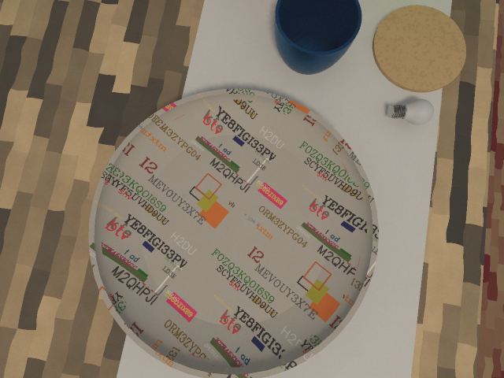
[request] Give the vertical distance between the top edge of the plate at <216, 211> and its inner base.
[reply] 0.9 in
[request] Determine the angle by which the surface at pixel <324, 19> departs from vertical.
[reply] 18 deg
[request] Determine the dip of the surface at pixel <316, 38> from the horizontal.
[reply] 0 deg
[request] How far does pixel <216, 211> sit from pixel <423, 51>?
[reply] 9.5 in
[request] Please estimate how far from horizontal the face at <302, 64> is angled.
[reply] 83 deg
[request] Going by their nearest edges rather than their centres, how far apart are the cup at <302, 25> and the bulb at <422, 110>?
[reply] 2.3 in
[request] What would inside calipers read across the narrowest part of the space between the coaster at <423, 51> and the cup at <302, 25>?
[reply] 1.3 in
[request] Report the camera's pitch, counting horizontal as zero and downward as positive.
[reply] 82 deg
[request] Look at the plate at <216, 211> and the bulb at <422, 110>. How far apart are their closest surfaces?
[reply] 2.2 in
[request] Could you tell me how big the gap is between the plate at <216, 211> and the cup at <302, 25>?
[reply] 1.3 in
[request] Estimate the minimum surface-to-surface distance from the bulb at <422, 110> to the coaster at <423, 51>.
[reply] 0.5 in
